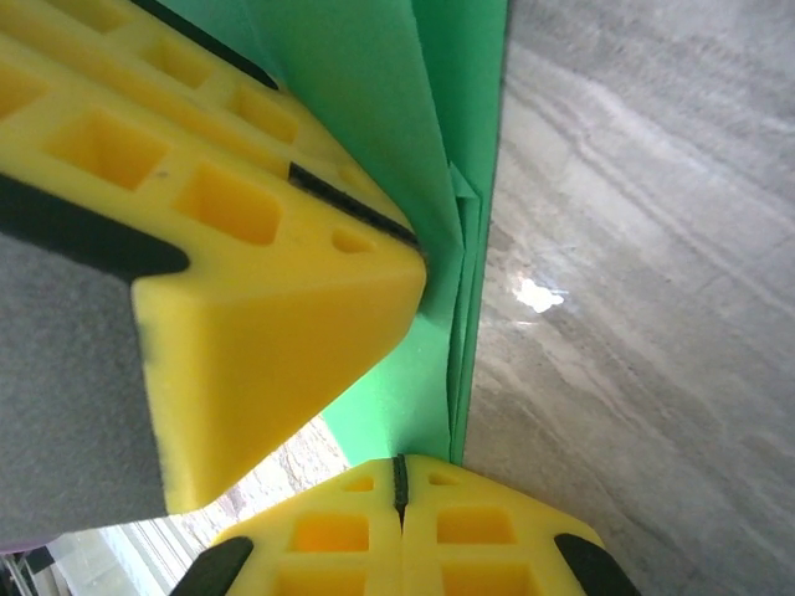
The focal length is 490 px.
How big is the gap between the gripper tips and the paper located at (399,75)? Answer in millimeters.
Answer: 71 mm.
